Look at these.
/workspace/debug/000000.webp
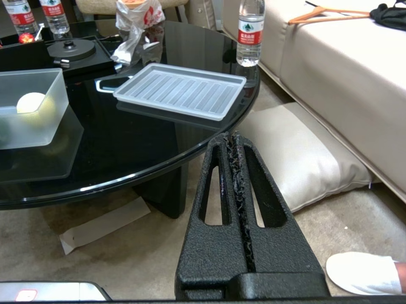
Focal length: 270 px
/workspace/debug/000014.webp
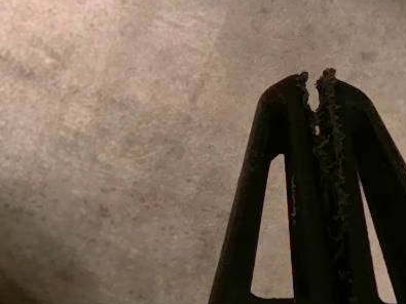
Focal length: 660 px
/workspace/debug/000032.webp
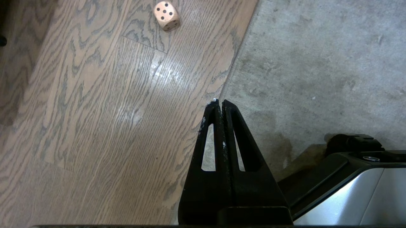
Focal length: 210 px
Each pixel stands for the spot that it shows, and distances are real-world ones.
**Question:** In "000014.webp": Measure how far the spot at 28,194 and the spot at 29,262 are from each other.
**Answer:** ~5.6 centimeters

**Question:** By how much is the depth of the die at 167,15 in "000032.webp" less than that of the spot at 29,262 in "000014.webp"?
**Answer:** 8.5 centimeters

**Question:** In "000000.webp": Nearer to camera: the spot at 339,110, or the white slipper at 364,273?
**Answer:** The white slipper at 364,273

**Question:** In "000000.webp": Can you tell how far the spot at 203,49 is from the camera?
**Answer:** ~83.3 centimeters

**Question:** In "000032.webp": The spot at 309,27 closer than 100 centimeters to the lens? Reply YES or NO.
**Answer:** YES

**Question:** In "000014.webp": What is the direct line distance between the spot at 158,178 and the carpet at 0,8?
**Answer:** ~17.9 centimeters

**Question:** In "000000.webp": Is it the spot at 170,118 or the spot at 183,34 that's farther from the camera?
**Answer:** The spot at 183,34

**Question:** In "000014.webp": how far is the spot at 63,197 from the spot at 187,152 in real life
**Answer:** ~10.5 centimeters

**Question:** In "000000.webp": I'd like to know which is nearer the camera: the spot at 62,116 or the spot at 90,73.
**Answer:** The spot at 62,116

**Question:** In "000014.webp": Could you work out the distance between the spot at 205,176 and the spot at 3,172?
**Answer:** ~16.0 centimeters

